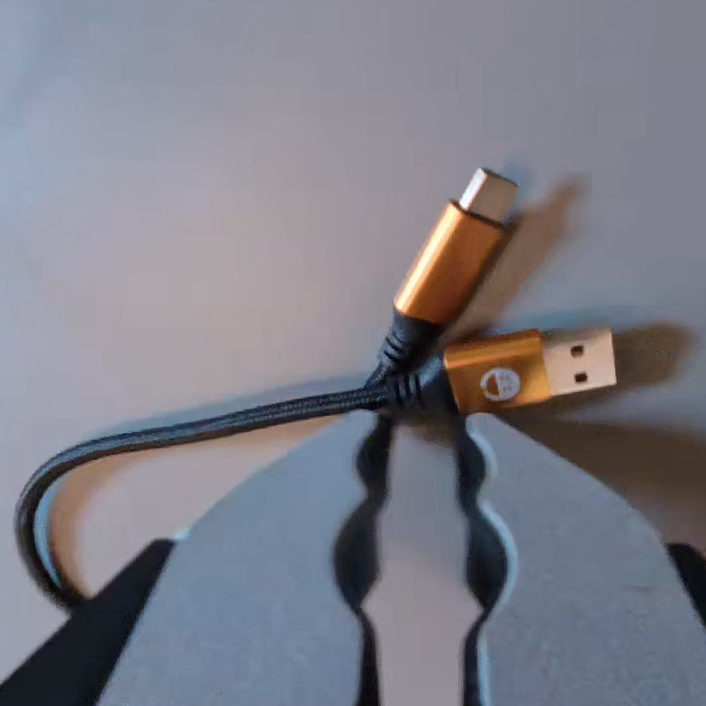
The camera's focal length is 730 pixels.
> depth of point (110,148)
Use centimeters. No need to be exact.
Point (110,148) sits about 15 cm away.
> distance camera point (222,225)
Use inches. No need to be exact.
I'd say 6 in.
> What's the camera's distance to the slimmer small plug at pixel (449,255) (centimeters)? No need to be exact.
Its depth is about 13 cm.
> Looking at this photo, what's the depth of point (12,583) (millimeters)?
Its depth is about 185 mm.
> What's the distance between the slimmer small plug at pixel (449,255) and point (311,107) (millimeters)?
It comes to 35 mm.
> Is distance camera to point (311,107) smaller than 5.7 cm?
no
